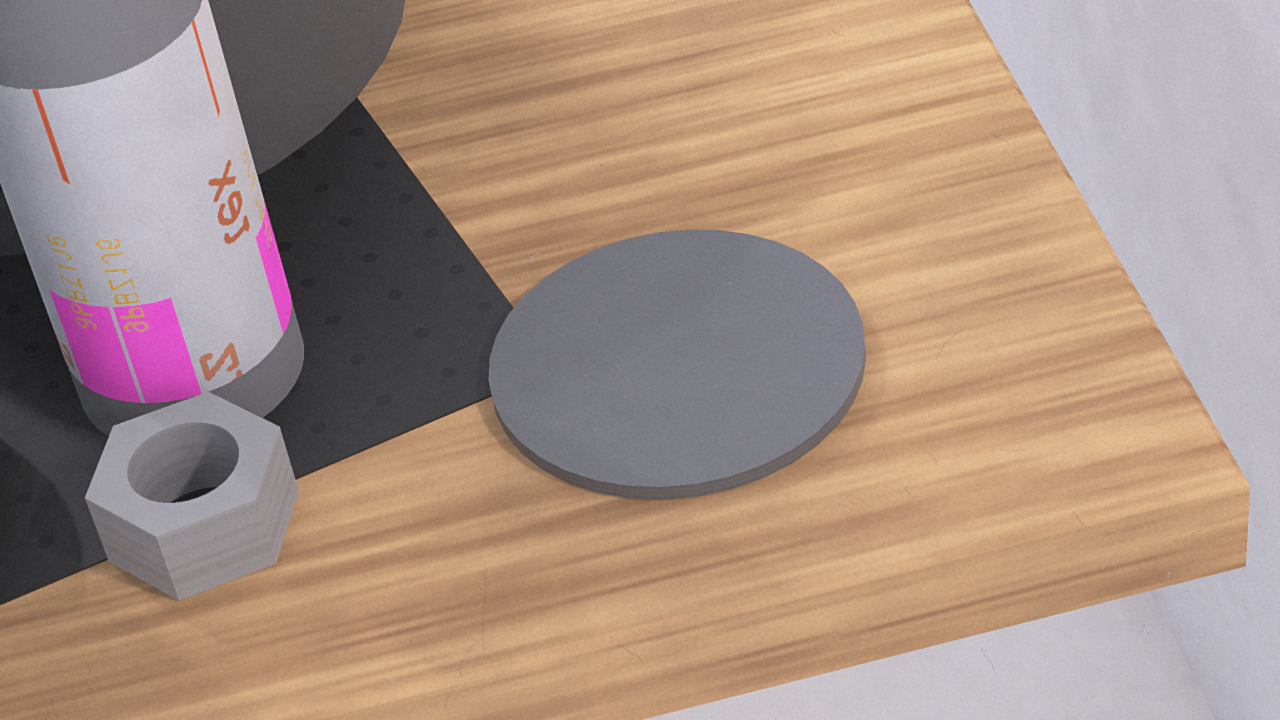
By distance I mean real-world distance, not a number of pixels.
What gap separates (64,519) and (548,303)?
0.401ft

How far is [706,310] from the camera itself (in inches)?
23.92

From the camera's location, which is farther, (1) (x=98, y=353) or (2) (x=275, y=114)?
(2) (x=275, y=114)

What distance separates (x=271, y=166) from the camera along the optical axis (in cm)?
67.5

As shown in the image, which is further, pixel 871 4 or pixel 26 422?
pixel 871 4

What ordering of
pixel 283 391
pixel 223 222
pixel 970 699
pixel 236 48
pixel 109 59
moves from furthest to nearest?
pixel 970 699
pixel 236 48
pixel 283 391
pixel 223 222
pixel 109 59

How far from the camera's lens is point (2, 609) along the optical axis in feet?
1.87

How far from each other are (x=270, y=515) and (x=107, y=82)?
0.329ft

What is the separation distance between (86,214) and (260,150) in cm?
12.0

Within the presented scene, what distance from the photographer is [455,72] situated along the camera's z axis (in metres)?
0.70

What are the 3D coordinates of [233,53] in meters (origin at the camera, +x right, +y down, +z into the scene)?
(-0.101, -0.076, 0.648)

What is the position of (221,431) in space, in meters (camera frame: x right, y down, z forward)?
(-0.092, 0.016, 0.575)

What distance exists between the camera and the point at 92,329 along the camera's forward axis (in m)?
0.58

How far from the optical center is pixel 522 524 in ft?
1.87

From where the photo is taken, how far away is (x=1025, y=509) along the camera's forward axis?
555 millimetres

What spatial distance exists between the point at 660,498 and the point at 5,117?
161 mm

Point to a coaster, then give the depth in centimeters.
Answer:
[677,364], 59.5 centimeters

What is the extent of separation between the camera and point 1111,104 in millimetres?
1427
